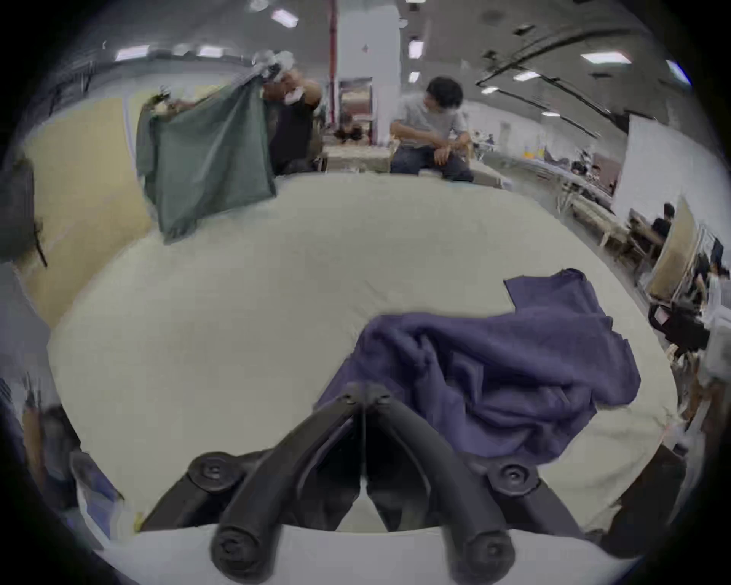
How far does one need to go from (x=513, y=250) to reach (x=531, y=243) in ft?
0.370

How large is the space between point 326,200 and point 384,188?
0.229m

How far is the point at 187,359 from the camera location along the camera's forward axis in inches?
8.38

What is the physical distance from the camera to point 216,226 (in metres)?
0.497

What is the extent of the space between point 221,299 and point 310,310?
154 mm

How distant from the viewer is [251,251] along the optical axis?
39.2cm

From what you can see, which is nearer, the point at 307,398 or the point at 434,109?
the point at 307,398

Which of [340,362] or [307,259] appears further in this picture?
[307,259]

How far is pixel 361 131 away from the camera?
253.4cm

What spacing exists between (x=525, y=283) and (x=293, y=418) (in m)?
0.420

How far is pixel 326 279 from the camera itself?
1.090ft

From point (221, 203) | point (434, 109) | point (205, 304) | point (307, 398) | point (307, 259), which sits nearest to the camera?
point (307, 398)

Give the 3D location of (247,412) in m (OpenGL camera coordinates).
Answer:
(-0.120, -0.123, -0.179)

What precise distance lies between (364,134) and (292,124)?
2.134 meters

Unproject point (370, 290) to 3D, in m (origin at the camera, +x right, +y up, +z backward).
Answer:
(0.008, 0.004, -0.316)

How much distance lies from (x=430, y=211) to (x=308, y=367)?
51.7 cm

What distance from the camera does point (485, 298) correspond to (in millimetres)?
309

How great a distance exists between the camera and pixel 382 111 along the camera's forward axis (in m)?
2.895

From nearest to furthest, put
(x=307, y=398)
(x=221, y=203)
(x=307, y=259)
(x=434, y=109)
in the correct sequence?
(x=307, y=398) → (x=307, y=259) → (x=221, y=203) → (x=434, y=109)

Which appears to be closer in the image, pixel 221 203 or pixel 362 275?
pixel 362 275

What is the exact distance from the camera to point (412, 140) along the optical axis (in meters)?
1.159

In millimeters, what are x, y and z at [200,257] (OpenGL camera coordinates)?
(-364, 78, -384)

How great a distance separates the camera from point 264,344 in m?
0.241
